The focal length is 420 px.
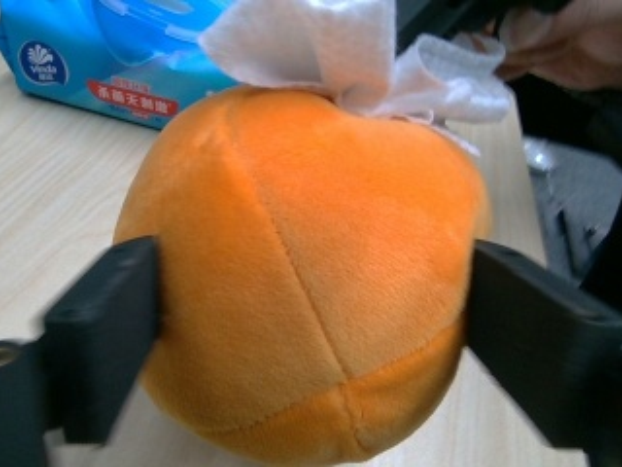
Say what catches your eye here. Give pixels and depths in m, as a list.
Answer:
- wipe [354, 53]: 0.098 m
- ball [300, 267]: 0.075 m

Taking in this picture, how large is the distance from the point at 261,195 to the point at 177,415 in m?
0.050

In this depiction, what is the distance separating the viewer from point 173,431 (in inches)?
6.12

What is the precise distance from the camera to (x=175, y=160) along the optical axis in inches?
3.35

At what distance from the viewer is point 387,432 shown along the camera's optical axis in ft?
0.279

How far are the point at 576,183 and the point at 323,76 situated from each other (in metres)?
1.705

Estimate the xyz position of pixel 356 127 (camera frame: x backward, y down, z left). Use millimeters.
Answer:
(-101, -25, -11)

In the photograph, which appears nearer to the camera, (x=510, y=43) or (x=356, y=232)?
(x=356, y=232)

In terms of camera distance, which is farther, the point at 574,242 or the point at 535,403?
the point at 574,242

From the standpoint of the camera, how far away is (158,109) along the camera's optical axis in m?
0.258

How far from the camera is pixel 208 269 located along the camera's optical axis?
0.078 meters

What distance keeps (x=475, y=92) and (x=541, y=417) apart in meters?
0.086

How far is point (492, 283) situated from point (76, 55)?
262 mm

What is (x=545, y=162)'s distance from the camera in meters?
1.541

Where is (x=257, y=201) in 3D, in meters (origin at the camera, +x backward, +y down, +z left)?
(-0.076, -0.006, 0.010)

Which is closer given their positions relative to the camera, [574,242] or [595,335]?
[595,335]

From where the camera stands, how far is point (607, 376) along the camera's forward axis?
68 mm

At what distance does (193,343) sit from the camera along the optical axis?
3.15 inches
